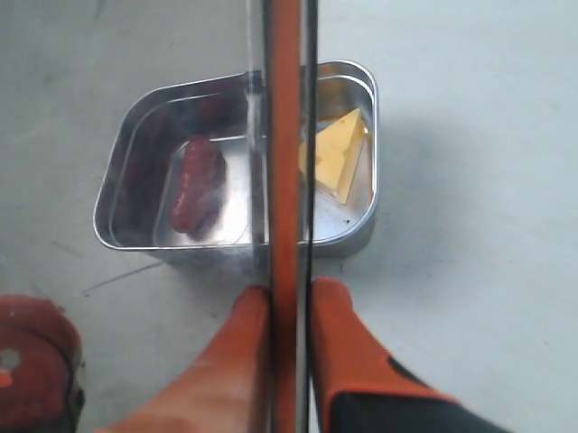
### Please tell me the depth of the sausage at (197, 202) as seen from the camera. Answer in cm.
38.0

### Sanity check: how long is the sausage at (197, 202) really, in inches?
3.4

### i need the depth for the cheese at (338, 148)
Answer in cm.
33.2

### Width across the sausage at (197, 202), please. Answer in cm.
3.6

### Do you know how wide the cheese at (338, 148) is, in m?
0.033

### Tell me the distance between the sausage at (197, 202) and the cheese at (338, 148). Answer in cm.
13.1

